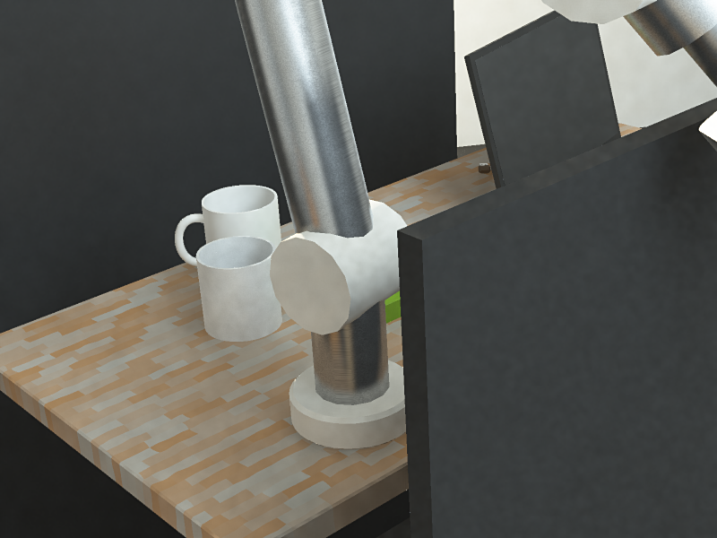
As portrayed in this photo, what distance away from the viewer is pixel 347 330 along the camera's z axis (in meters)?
1.078

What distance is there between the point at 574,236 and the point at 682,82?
3.889 meters

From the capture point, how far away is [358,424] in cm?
109.1

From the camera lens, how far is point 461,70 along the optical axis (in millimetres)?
4276

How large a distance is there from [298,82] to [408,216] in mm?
607

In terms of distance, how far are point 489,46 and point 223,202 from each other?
387 mm

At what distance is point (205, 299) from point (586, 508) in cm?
57.6

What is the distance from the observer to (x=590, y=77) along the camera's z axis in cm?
171.9

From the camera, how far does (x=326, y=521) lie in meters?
1.033

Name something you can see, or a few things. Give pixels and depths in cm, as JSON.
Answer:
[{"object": "mug", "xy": [238, 290], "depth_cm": 128.1}]

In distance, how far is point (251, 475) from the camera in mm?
1079

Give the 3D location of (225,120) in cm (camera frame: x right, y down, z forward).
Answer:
(-20.4, -22.7, 183.8)

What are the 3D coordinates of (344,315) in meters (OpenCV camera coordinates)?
(-0.012, 0.040, 1.040)

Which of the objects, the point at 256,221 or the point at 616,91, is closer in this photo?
the point at 256,221

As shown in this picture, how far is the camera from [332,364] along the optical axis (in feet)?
3.598

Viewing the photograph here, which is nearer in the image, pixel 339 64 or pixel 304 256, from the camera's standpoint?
pixel 304 256

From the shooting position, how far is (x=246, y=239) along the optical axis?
1.346 m

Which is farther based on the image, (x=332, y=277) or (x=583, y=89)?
(x=583, y=89)
